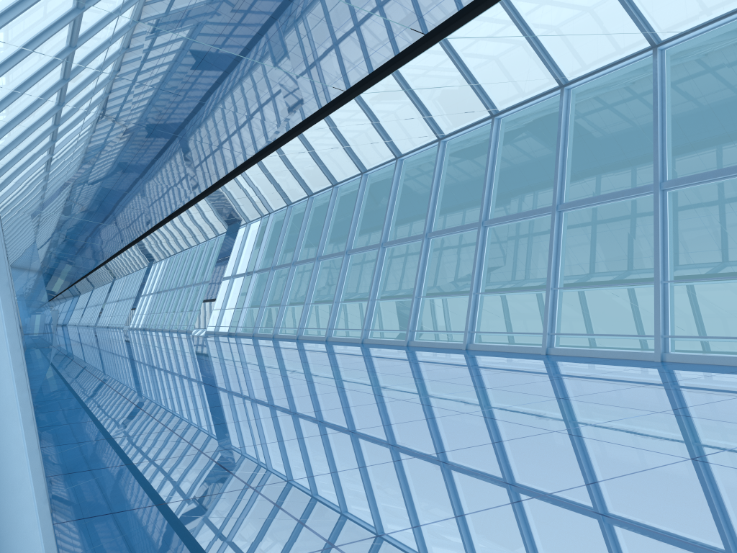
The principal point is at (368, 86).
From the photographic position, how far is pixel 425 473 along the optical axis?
122 inches

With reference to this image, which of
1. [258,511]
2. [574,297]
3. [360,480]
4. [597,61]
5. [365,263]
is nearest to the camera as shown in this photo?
[258,511]

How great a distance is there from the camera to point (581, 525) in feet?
7.53

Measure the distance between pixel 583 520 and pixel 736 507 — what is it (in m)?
0.63

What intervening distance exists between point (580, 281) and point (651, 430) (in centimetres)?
4902

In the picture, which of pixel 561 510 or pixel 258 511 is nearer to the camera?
pixel 561 510

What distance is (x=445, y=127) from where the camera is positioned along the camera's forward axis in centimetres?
1296

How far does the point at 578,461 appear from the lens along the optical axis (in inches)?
125

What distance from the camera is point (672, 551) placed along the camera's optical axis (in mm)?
2030

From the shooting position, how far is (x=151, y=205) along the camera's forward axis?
55.5 feet

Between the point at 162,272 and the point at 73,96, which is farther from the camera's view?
the point at 162,272

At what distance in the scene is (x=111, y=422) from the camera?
199 inches

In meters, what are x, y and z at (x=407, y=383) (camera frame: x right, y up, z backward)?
(0.43, -3.23, -6.64)

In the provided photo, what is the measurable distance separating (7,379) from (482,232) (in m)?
11.2

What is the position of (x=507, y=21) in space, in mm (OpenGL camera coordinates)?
(1520, 704, -6651)

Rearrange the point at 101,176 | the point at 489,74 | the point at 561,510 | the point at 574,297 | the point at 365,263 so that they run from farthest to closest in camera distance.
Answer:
the point at 574,297, the point at 365,263, the point at 101,176, the point at 489,74, the point at 561,510

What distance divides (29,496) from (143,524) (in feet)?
5.49

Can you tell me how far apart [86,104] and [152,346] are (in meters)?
10.0

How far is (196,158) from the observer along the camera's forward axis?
1209cm

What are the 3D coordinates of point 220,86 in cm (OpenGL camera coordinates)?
(-210, 0, -866)

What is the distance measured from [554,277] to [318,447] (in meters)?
6.87

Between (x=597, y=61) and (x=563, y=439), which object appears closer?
(x=563, y=439)

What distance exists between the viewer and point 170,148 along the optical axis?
11739 millimetres
